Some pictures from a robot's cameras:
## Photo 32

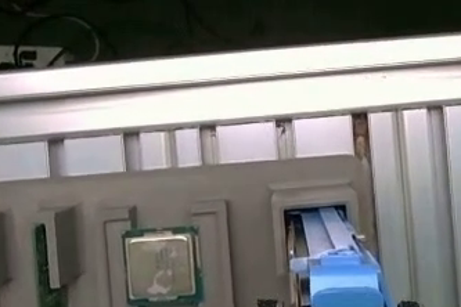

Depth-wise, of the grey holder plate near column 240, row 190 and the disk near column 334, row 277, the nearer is the disk.
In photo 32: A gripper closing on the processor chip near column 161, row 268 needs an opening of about 4 centimeters.
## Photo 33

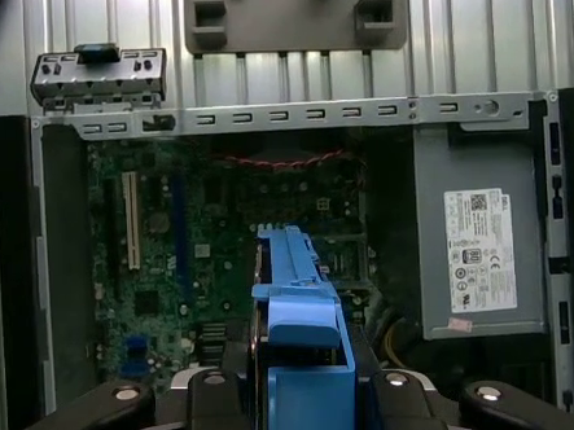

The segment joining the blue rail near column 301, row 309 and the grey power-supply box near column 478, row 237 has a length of 24 centimeters.
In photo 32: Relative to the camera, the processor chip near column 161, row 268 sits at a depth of 26 centimeters.
